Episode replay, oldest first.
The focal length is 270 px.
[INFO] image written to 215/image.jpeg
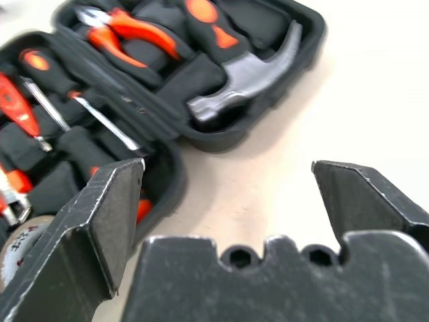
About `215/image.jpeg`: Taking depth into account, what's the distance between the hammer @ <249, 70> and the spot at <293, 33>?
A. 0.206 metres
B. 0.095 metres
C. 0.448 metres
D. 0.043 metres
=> D
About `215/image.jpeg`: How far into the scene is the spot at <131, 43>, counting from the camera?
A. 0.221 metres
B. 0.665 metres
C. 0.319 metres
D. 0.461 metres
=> A
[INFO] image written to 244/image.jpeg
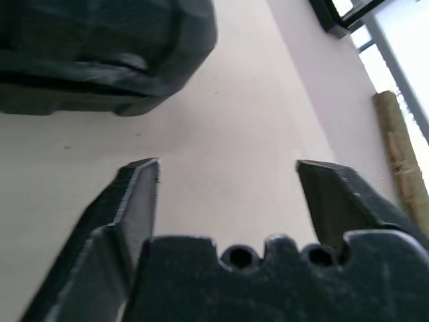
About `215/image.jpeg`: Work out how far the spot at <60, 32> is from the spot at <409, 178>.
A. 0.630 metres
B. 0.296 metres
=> B
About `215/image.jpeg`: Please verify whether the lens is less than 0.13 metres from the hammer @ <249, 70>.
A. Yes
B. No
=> B
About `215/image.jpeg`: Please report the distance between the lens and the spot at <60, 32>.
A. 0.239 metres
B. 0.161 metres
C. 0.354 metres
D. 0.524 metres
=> A
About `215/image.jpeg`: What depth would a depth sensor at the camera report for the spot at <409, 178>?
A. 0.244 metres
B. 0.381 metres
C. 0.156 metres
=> C
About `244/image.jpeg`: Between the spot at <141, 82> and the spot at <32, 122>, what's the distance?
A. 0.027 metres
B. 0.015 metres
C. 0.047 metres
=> C
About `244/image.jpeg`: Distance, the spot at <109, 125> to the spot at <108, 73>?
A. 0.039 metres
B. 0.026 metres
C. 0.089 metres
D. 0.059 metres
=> A
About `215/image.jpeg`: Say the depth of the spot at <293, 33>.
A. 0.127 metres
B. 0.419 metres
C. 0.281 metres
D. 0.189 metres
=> D
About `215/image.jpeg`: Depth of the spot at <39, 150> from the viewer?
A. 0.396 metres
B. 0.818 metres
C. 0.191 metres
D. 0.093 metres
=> C
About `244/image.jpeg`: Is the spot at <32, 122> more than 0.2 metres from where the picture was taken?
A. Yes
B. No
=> B
